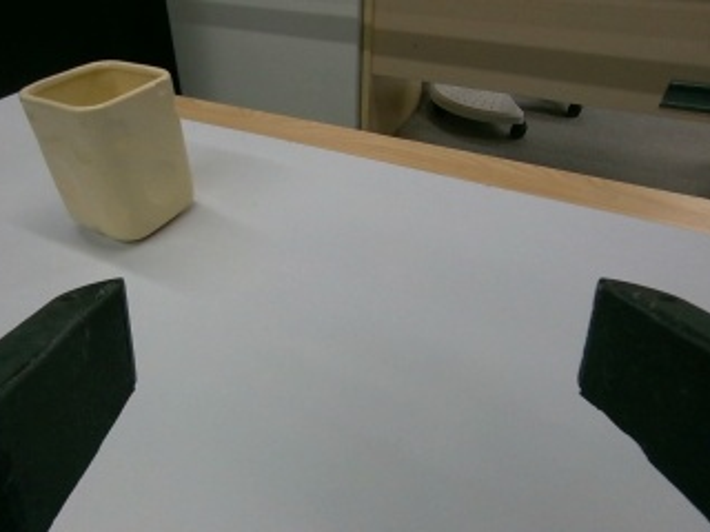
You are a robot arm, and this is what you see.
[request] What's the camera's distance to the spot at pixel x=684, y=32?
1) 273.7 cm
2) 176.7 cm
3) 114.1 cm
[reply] 3) 114.1 cm
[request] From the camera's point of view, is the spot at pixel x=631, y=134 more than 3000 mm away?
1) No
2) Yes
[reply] 1) No
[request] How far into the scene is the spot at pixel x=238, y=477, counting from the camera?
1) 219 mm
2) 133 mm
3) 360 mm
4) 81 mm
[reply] 1) 219 mm
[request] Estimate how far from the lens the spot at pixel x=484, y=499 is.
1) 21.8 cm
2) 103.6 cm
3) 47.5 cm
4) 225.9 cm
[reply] 1) 21.8 cm
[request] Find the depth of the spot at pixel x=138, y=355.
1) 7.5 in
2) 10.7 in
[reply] 2) 10.7 in
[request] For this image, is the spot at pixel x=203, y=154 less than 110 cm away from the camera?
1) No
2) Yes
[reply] 2) Yes
